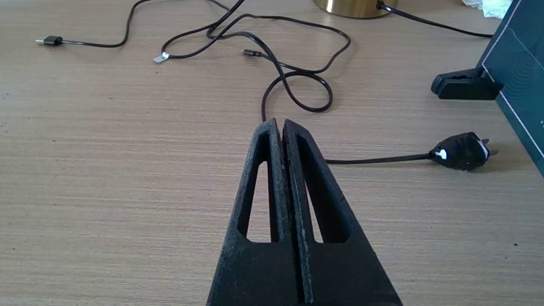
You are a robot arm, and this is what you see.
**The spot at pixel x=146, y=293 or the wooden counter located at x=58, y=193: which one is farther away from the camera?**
Of the pair the spot at pixel x=146, y=293 and the wooden counter located at x=58, y=193, the one farther out is the wooden counter located at x=58, y=193.

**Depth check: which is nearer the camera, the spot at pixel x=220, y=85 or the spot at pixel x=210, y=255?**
Out of the spot at pixel x=220, y=85 and the spot at pixel x=210, y=255, closest to the camera is the spot at pixel x=210, y=255.

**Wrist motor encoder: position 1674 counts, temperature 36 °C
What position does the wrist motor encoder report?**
1674 counts

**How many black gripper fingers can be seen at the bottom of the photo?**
There are two gripper fingers.

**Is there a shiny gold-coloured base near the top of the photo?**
Yes, there is.

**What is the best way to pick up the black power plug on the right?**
Grip the plug body, not the cord.

